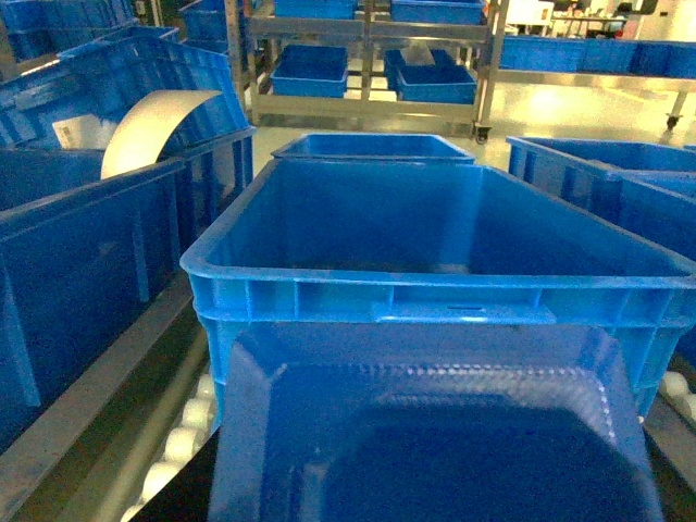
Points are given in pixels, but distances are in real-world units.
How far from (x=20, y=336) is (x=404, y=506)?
0.368 m

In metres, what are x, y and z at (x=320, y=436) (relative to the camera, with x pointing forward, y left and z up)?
(0.071, 0.006, -0.027)

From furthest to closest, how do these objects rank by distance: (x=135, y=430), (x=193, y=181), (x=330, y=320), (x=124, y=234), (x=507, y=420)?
(x=193, y=181), (x=124, y=234), (x=135, y=430), (x=330, y=320), (x=507, y=420)

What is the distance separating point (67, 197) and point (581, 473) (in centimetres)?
41.7

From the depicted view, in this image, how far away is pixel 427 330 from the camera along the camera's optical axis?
0.087 metres

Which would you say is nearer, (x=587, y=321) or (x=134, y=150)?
(x=587, y=321)

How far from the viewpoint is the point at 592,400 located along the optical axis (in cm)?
7.4

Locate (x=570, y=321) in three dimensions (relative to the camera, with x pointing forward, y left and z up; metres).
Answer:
(0.263, -0.127, -0.030)

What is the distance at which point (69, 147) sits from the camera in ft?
2.171

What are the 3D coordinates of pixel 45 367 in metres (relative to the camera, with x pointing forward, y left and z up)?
(0.361, 0.259, -0.079)

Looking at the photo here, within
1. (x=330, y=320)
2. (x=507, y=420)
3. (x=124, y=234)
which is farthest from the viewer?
(x=124, y=234)

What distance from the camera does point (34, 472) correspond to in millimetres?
283

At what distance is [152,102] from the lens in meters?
0.589

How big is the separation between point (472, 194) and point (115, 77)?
1.757 feet

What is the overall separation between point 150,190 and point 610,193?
0.615 m

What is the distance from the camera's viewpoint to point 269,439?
7.3 cm

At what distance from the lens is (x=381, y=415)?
7.1 cm

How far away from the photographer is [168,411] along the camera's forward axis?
16.27 inches

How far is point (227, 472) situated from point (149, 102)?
635 millimetres

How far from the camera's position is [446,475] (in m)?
0.066

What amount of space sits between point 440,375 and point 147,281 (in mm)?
516

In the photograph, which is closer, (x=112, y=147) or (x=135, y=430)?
(x=135, y=430)

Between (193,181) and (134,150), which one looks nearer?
(134,150)
